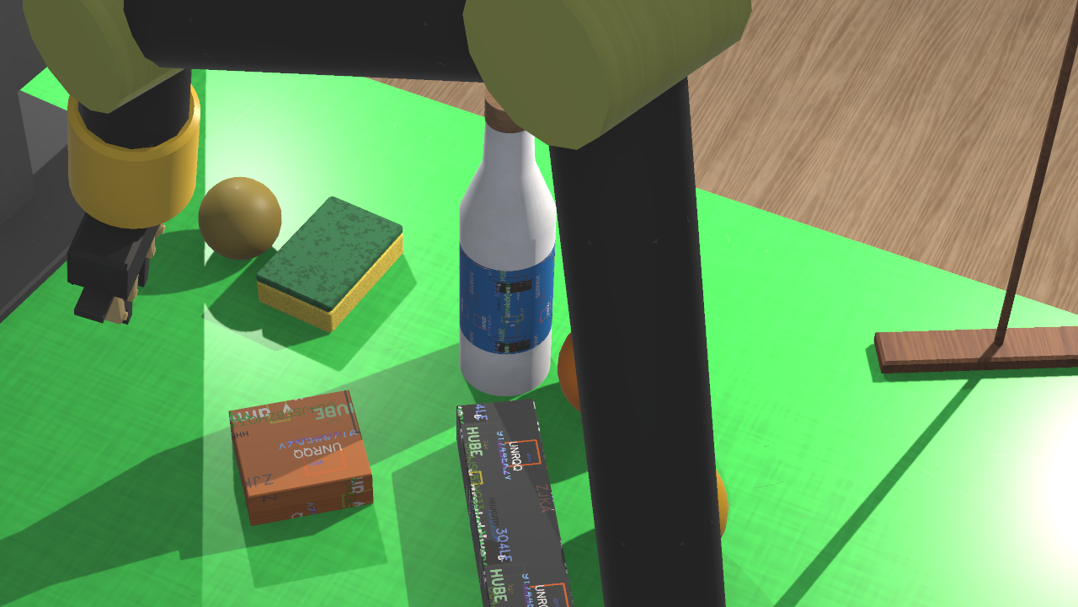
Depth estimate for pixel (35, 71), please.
Approximately 1.56m.
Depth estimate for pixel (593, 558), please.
Approximately 1.37m.
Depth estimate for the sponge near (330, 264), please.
Approximately 1.51m.
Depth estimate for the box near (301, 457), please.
Approximately 1.38m.
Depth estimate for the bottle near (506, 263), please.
Approximately 1.37m.
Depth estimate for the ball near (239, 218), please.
Approximately 1.50m.
